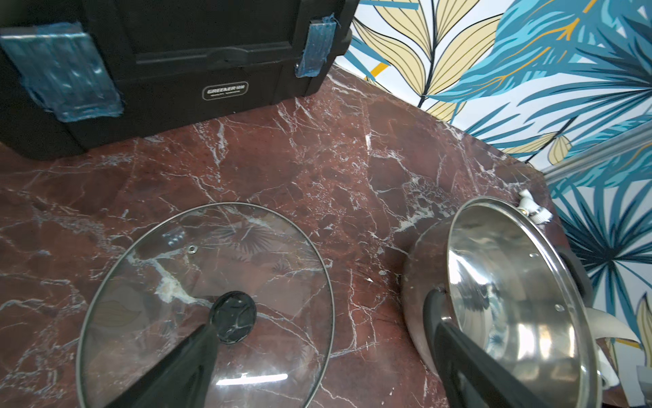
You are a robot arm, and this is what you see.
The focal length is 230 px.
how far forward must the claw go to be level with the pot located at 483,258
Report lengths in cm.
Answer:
25
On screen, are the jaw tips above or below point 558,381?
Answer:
above
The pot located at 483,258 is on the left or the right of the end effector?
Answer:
right
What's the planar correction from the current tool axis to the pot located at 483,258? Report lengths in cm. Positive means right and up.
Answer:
27, -17
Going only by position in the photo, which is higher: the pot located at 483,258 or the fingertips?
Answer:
the pot located at 483,258
